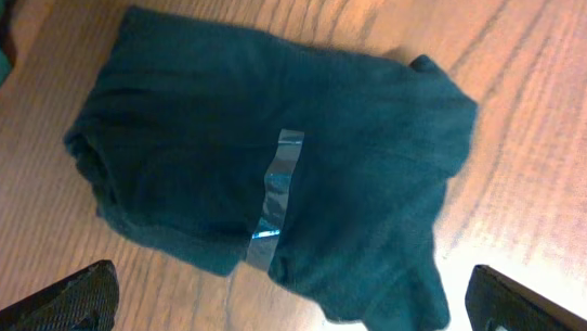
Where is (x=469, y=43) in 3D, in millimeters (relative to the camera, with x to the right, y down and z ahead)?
(103, -71, 204)

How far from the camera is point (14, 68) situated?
20.3cm

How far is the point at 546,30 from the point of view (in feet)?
0.669

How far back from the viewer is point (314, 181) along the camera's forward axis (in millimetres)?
158

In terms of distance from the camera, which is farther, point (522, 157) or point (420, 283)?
point (522, 157)

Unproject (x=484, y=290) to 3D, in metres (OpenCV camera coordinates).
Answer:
(0.048, 0.031, 0.088)

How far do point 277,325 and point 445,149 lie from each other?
127 mm

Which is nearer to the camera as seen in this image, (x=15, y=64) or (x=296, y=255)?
(x=296, y=255)

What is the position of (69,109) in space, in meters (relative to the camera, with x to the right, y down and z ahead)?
(-0.130, -0.033, 0.201)

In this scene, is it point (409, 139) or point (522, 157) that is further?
point (522, 157)

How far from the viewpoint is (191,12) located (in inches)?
8.07

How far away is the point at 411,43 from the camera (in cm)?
20.4

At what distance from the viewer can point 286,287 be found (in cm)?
16.6

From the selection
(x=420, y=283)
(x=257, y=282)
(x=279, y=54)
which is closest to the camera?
(x=420, y=283)

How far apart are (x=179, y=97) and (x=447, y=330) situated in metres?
0.188

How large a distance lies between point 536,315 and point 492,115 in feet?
0.515

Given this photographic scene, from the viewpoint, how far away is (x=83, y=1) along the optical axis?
20.6 cm

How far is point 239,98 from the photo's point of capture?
16.9cm

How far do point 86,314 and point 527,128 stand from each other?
0.225 metres

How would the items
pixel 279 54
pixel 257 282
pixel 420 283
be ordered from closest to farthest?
pixel 420 283 → pixel 279 54 → pixel 257 282

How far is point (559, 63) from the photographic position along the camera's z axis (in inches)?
7.98

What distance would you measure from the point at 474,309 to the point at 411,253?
2.22 inches

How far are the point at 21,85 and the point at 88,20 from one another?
0.054 metres
